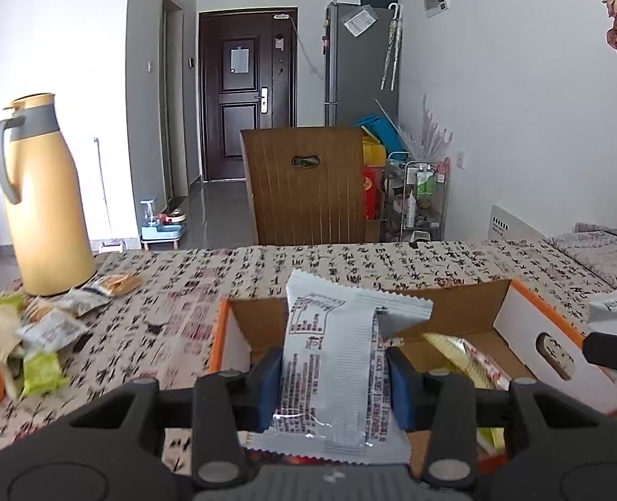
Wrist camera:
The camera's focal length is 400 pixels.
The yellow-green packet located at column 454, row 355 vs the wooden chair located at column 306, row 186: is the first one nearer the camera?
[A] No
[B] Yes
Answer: [B]
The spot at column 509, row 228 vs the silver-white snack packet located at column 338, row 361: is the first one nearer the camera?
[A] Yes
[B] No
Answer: [B]
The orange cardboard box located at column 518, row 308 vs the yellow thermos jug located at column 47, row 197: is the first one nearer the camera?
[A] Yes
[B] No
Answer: [A]
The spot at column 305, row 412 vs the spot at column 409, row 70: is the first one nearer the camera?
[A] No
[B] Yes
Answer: [B]
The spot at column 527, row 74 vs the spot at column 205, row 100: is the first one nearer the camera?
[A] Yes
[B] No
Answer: [A]
